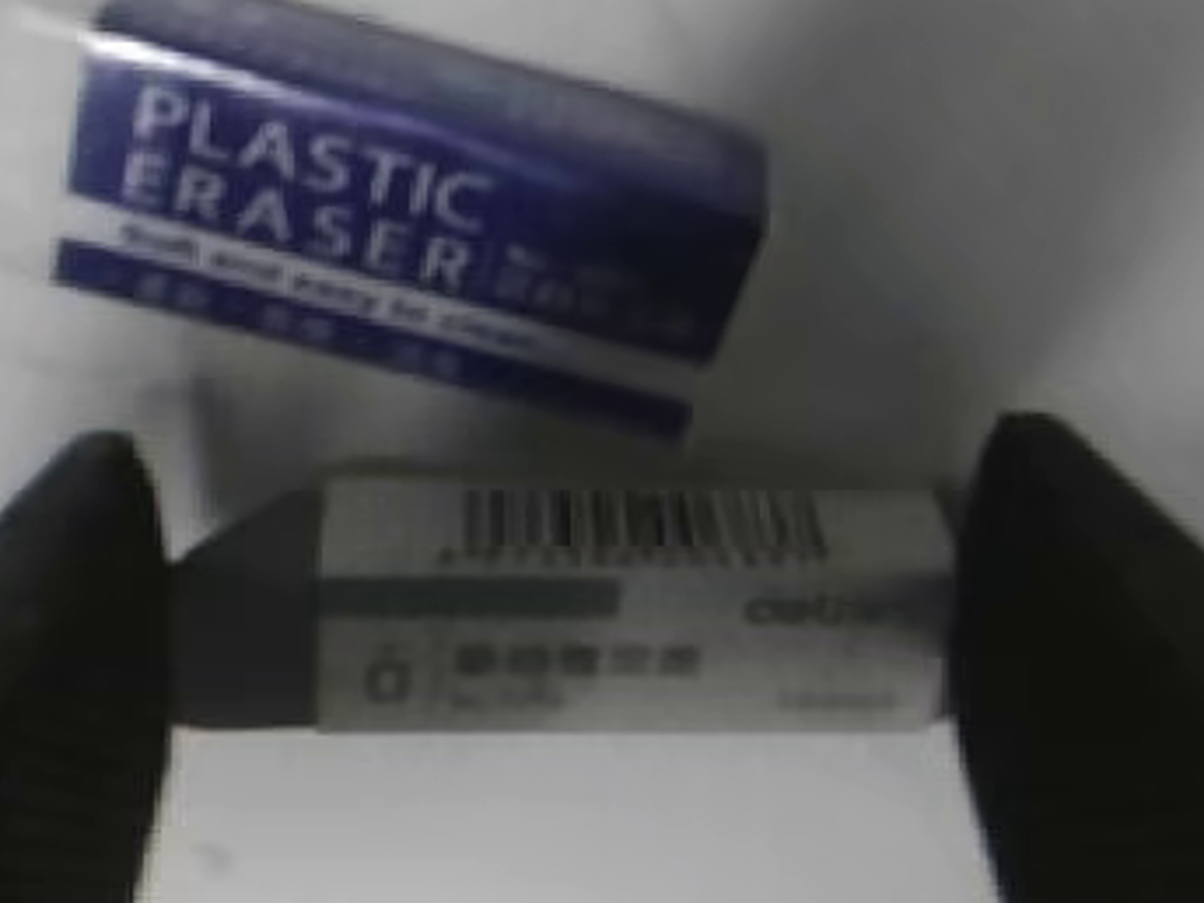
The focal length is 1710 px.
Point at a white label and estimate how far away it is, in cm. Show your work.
Pixel: (491, 607)
Edges: (320, 603), (946, 603)
Span in pixels = 946 - 320 = 626 px
Real span ~ 4.2 cm
Depth = focal length * real span / span in pixels = 1710 * 4.2 / 626 = 11.5 cm
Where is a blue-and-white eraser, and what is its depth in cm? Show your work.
Pixel: (211, 152)
Edges: (312, 346), (399, 32)
Span in pixels = sqrt((399 - 312)**2 + (346 - 32)**2) = 326 px
Real span ~ 2.2 cm
Depth = focal length * real span / span in pixels = 1710 * 2.2 / 326 = 11.5 cm
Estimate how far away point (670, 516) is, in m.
0.119
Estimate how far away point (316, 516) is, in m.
0.119
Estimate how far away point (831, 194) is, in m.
0.118
